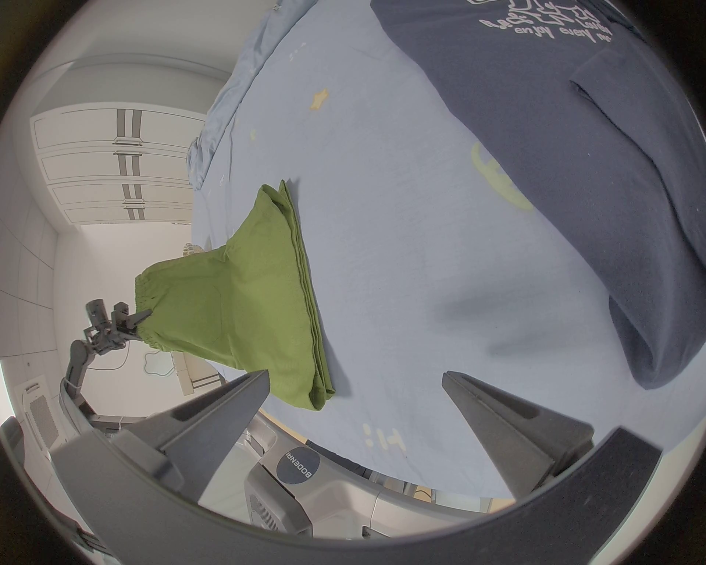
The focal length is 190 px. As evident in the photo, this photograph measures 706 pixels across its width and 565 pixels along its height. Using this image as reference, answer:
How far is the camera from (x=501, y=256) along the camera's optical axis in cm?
8.9

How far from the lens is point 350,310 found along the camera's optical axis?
0.17 meters

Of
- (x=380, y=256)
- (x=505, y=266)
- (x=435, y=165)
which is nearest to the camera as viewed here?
(x=505, y=266)

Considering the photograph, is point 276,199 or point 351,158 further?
point 276,199

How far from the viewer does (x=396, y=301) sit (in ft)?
0.45

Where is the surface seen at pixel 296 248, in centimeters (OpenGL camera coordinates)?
(-6.3, 3.7, -20.7)

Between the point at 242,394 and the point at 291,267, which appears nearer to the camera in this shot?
the point at 242,394

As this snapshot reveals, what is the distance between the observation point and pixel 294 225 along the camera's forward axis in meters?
0.21

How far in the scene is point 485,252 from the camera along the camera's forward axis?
0.10m

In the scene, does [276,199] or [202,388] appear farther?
[202,388]

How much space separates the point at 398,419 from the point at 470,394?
0.10 meters

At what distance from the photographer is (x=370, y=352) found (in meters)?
0.15

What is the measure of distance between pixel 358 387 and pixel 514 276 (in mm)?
155

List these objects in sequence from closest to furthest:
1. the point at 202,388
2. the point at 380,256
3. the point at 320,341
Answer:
the point at 380,256, the point at 320,341, the point at 202,388

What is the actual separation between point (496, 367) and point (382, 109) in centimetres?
21.2

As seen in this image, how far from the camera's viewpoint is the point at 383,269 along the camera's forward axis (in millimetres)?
142

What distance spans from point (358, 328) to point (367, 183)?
0.397ft

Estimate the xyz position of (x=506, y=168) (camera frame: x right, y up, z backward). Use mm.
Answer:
(86, 63, -78)

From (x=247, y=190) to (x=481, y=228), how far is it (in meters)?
0.38

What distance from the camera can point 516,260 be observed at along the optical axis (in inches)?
3.30

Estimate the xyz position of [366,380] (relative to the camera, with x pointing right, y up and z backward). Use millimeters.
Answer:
(12, -88, -160)

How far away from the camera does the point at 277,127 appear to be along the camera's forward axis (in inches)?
9.52
